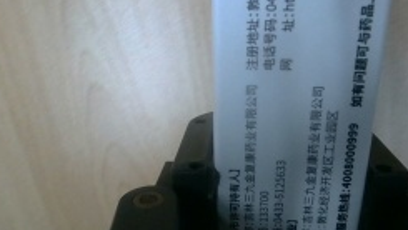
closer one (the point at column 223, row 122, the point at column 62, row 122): the point at column 223, row 122
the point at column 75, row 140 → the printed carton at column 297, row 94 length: 0.14 m
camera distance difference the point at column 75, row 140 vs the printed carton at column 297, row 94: 0.12 m
